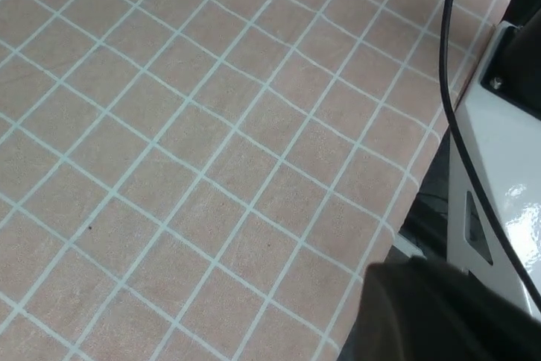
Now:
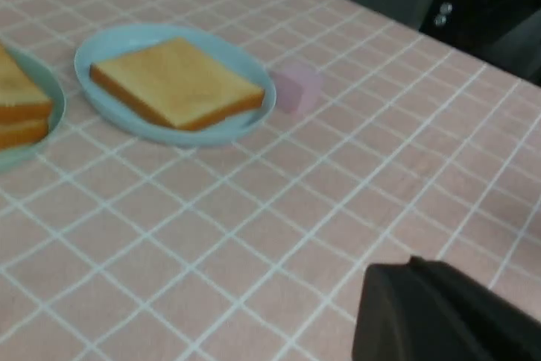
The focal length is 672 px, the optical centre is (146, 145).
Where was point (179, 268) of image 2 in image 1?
[95, 113]
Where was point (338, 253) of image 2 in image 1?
[247, 76]
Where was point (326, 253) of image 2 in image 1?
[236, 78]
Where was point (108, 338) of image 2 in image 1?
[32, 195]
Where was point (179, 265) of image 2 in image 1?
[94, 110]
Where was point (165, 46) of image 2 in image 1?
out of view
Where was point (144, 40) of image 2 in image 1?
out of view
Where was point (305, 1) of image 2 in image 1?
out of view
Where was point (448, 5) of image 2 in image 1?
out of view
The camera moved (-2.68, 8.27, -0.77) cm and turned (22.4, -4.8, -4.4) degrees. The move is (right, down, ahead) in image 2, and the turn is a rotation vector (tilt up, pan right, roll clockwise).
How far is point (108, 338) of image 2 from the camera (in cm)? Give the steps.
Match in image 1: (32, 195)
Lens distortion: small
With the camera's turn undone = (32, 195) rotated by (-22.4, 4.8, 4.4) degrees = (66, 472)
Shift in y = 472 - 338 = 134 px
Pixels from centre = 472 - 145 = 327 px
Depth = (focal length · move down - pixels from centre · move ahead) / shift = (672 · 8.27 - 327 · (-0.77)) / 134 = (5557.44 - (-251.79)) / 134 = 5809.23 / 134 = 43.4 cm
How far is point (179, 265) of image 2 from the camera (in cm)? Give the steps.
Match in image 1: (94, 110)
Lens distortion: small
With the camera's turn undone = (94, 110) rotated by (-22.4, 4.8, 4.4) degrees = (142, 379)
Shift in y = 379 - 265 = 114 px
Pixels from centre = 379 - 145 = 234 px
Depth = (focal length · move down - pixels from centre · move ahead) / shift = (672 · 8.27 - 234 · (-0.77)) / 114 = (5557.44 - (-180.18)) / 114 = 5737.62 / 114 = 50.3 cm
